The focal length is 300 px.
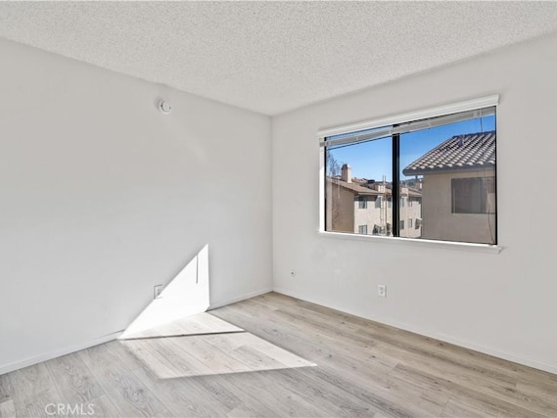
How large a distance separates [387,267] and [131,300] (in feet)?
8.14

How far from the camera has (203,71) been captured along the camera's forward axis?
2754mm

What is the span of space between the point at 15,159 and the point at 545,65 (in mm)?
3917

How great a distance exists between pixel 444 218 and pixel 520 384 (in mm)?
1308

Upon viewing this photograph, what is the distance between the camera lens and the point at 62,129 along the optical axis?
2.51m

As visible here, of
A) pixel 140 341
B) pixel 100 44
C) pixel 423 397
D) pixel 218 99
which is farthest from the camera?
pixel 218 99

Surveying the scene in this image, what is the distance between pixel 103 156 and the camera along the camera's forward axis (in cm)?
271

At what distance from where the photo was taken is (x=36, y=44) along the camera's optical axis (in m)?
2.33

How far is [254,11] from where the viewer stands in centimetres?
188

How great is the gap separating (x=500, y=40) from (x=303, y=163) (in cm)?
218

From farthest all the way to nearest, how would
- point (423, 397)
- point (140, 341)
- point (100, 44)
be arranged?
point (140, 341)
point (100, 44)
point (423, 397)

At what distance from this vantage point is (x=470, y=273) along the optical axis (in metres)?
2.48

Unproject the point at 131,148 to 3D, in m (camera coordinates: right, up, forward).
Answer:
(-1.36, 0.57, 2.88)

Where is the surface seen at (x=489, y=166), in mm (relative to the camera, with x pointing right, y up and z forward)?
(1738, 346, 2437)

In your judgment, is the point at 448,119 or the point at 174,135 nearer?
the point at 448,119

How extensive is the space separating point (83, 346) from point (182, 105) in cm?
242

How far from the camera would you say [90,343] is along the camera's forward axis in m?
2.65

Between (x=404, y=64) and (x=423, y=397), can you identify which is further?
(x=404, y=64)

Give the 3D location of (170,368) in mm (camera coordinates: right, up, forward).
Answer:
(-807, -1200, 2315)

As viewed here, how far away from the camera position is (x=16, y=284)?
231 cm

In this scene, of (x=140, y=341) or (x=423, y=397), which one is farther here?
(x=140, y=341)

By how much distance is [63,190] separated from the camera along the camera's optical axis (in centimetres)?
251

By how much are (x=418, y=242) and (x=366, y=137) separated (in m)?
1.19
